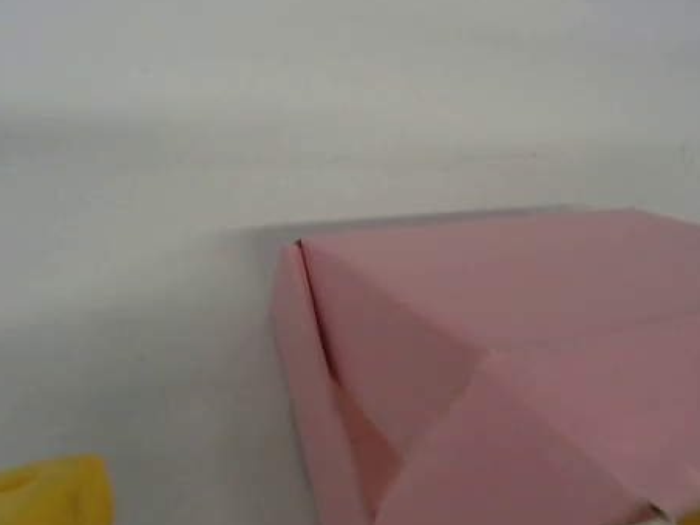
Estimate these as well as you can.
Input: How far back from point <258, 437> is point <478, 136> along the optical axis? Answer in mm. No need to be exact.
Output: 106 millimeters
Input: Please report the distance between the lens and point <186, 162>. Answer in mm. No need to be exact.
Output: 248 millimeters
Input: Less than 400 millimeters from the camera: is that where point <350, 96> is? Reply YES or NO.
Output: YES
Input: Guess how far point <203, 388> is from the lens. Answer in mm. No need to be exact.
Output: 202 millimeters
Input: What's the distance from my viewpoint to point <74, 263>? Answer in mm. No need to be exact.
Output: 214 millimeters
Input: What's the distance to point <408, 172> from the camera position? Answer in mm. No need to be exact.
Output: 279 millimeters
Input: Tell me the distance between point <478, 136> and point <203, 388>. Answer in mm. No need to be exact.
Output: 185 millimeters
